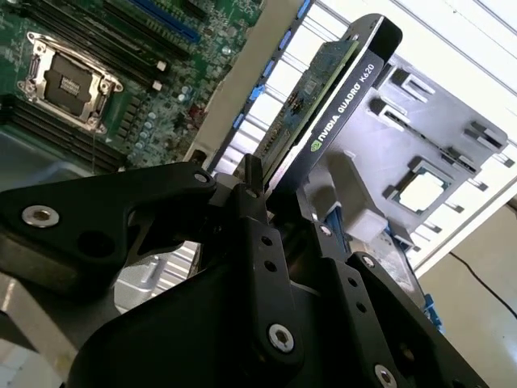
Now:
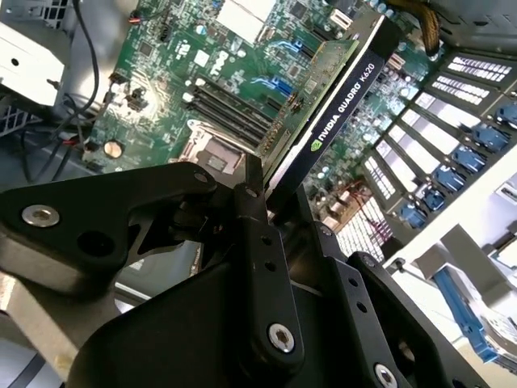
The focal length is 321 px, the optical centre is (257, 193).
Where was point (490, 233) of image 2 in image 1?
[390, 172]
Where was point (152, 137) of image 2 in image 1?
out of view
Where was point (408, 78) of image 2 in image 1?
out of view
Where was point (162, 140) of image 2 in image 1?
[5, 58]
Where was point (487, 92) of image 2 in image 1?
out of view
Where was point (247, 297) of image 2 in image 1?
on the gripper
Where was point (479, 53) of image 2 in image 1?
out of view
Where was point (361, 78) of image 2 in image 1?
moved
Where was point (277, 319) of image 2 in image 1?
on the gripper
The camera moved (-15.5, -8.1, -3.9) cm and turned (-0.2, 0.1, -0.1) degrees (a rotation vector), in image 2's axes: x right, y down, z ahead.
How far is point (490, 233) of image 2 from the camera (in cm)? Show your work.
In image 1: (390, 172)
Lens distortion: small
Without the rotation = (390, 172) rotated by (0.2, -0.1, 0.1) degrees = (389, 171)
Disparity in x = 389 - 490 = -101 px
Pixels from centre = 389 - 257 = 132 px
Depth = (focal length × move right - pixels from centre × move ahead) / disparity = (321 × (-15.5) - 132 × (-3.9)) / (-101) = (-4975.5 - (-514.8)) / (-101) = -4460.7 / (-101) = 44.2 cm
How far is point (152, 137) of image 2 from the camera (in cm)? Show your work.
In image 1: out of view, so can't triangulate
Depth by eye ≈ 37.0 cm
